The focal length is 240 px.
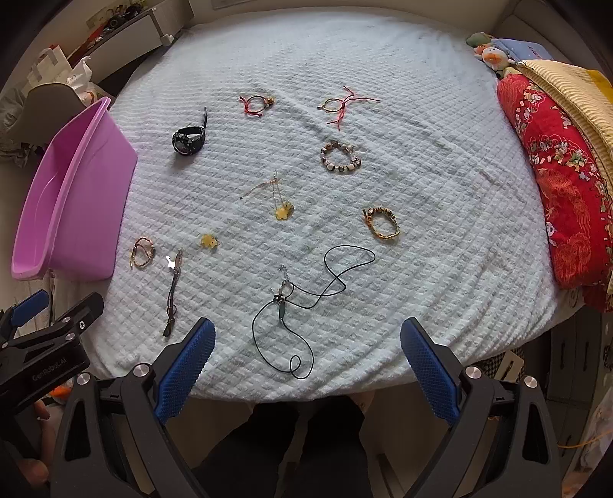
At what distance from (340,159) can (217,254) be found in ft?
0.856

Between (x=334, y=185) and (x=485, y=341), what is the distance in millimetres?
376

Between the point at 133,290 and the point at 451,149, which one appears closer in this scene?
the point at 133,290

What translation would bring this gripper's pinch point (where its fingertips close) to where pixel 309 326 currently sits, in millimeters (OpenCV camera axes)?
(1, 53, 190)

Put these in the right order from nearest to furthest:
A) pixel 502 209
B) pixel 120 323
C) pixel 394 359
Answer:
pixel 394 359 → pixel 120 323 → pixel 502 209

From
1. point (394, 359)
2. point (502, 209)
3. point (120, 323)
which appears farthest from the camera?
point (502, 209)

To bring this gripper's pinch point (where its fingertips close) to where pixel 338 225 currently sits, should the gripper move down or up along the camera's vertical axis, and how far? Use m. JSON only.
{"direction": "up", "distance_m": 0.091}

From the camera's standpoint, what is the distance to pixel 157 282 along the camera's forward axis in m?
0.339

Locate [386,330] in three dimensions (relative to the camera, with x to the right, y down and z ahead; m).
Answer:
(0.111, 0.098, 0.311)

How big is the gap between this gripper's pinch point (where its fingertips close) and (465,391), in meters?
0.089

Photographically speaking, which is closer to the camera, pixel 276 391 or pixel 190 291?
pixel 276 391

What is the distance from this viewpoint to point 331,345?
312mm

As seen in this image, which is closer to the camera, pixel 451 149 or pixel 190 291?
pixel 190 291

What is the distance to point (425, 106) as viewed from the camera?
1.373ft

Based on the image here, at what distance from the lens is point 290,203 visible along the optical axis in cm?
36.0

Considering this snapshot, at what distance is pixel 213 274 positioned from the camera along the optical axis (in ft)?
1.114

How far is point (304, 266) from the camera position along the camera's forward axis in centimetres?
33.8

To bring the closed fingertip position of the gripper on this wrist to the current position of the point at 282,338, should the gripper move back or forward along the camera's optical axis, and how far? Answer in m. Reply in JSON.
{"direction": "forward", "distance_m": 0.187}

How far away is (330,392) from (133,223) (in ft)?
1.524

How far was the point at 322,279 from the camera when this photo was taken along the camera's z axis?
333 mm

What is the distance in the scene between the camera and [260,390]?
0.300 metres

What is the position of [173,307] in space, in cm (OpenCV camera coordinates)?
(-21.4, 7.3, 32.8)

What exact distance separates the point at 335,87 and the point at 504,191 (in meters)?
0.447

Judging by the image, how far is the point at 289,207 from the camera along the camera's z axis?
35.8cm

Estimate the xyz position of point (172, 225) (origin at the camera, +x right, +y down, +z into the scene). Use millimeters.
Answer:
(-239, -62, 363)

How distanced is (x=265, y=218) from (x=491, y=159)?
520mm

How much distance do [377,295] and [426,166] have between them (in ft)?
0.863
